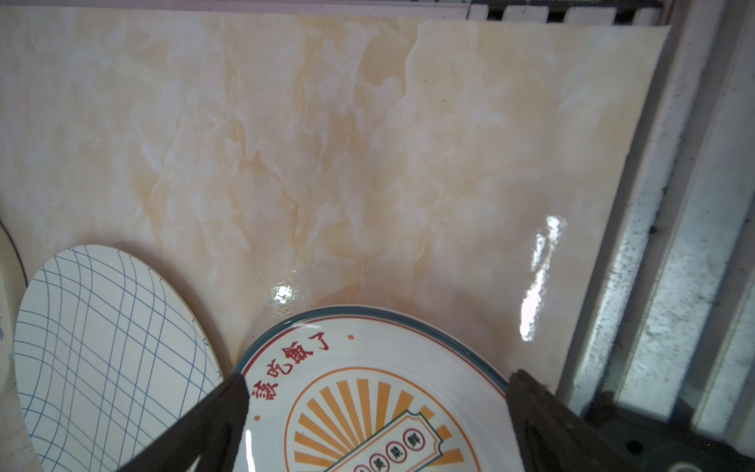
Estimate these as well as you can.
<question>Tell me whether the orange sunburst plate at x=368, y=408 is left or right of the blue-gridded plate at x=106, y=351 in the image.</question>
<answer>right</answer>
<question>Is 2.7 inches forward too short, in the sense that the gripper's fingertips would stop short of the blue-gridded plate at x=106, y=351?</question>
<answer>Yes.</answer>
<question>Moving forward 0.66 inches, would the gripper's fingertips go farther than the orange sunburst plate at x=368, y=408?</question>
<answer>No.</answer>
